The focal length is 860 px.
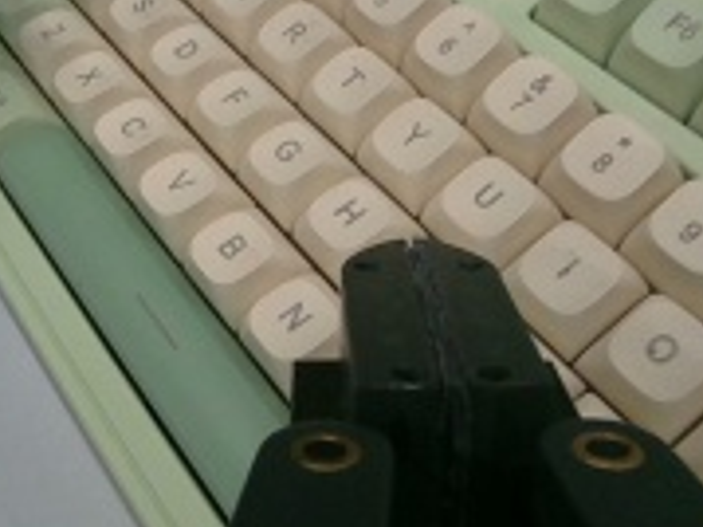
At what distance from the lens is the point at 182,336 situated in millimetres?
144

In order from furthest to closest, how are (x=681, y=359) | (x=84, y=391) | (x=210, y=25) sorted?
(x=210, y=25) → (x=84, y=391) → (x=681, y=359)

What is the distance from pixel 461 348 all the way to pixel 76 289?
0.101 metres

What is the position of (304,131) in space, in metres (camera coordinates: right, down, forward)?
(-0.009, -0.025, 0.161)

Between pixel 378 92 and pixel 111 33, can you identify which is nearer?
pixel 378 92

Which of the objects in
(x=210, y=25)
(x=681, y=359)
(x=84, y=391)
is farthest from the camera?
(x=210, y=25)

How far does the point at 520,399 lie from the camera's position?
71 millimetres

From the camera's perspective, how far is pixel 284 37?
0.571 ft

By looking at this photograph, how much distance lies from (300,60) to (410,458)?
11.4cm

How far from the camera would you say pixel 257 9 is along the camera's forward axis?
0.180m

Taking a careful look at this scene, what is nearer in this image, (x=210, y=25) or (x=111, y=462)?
(x=111, y=462)

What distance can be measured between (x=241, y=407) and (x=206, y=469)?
1.1cm

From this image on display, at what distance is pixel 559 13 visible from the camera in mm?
162

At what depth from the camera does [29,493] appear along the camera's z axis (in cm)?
16.4

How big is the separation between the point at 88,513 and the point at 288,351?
0.056m

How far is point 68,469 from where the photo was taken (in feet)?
0.541

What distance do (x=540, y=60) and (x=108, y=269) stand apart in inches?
3.40

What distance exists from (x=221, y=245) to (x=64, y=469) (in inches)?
2.21

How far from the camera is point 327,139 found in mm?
167

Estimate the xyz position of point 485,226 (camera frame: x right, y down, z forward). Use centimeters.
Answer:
(2.2, -0.6, 14.3)

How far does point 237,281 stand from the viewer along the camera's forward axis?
14.6 centimetres

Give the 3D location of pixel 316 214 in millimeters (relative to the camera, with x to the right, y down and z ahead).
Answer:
(-6, -9, 150)

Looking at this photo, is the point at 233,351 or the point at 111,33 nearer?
the point at 233,351
